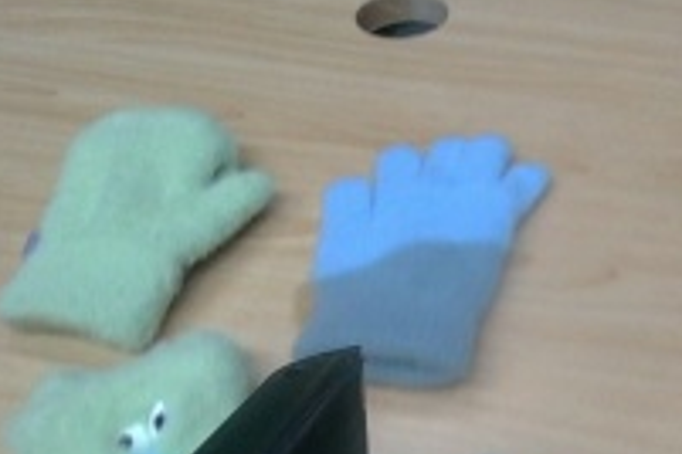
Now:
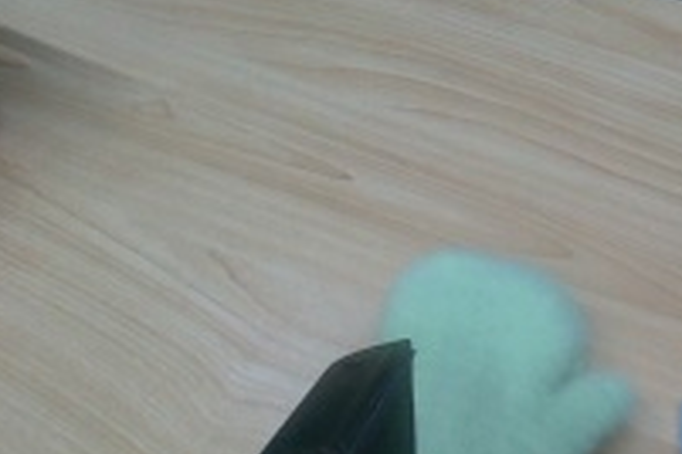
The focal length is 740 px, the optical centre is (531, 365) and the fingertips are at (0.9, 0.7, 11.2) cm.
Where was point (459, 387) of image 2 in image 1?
[123, 188]
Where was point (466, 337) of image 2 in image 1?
[129, 157]
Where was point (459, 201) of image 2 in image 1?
[151, 94]
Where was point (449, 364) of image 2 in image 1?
[115, 175]
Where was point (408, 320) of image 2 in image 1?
[84, 155]
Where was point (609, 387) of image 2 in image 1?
[252, 178]
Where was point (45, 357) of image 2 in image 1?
out of view
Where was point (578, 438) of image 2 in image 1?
[223, 214]
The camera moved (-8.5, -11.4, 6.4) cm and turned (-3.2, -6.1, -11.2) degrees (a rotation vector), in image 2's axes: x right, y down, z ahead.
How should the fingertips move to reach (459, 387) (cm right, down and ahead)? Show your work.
Match in image 1: (123, 188)
Lens distortion: small
Without the rotation = (123, 188) rotated by (3.2, 6.1, 11.2) degrees = (258, 87)
Parallax in y = 87 - 387 = -300 px
Pixels from centre = 87 - 365 = -278 px
Depth = (focal length × move down - pixels from centre × move ahead) / parallax = (740 × (-11.4) - (-278) × 6.4) / (-300) = (-8436 - (-1779.2)) / (-300) = -6656.8 / (-300) = 22.2 cm
Right of the camera = (x - centre x) × depth / focal length = (459 - 531) × 22.2 / 740 = -2.2 cm
Down from the camera = (y - centre y) × depth / focal length = (387 - 365) × 22.2 / 740 = 0.7 cm
From the fingertips = (right, down, depth) - fingertips = (-2.2, 0.7, 22.2) - (0.9, 0.7, 11.2) = (-3.1, 0.0, 11.0) cm
Between the fingers? no
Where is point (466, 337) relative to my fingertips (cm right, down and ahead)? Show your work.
Match in image 1: (129, 157)
Lens distortion: small
Without the rotation = (129, 157) rotated by (3.2, 6.1, 11.2) degrees = (268, 58)
Parallax in y = 58 - 337 = -279 px
Pixels from centre = 58 - 365 = -307 px
Depth = (focal length × move down - pixels from centre × move ahead) / parallax = (740 × (-11.4) - (-307) × 6.4) / (-279) = (-8436 - (-1964.8)) / (-279) = -6471.2 / (-279) = 23.2 cm
Right of the camera = (x - centre x) × depth / focal length = (466 - 531) × 23.2 / 740 = -2.0 cm
Down from the camera = (y - centre y) × depth / focal length = (337 - 365) × 23.2 / 740 = -0.9 cm
From the fingertips = (right, down, depth) - fingertips = (-2.0, -0.9, 23.2) - (0.9, 0.7, 11.2) = (-2.9, -1.6, 12.0) cm
Between the fingers? no
